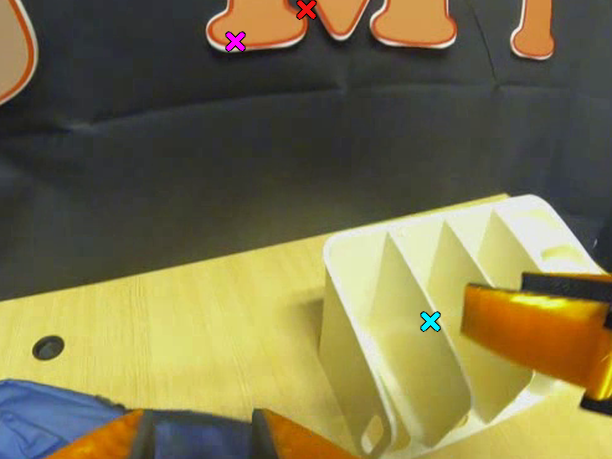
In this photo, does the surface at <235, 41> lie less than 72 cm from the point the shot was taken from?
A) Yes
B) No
A)
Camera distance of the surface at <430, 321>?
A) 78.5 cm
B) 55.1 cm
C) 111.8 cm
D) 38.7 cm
D)
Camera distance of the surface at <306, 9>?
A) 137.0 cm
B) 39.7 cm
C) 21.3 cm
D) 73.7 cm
B)
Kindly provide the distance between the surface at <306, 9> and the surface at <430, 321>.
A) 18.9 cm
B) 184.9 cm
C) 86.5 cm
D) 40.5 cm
D)
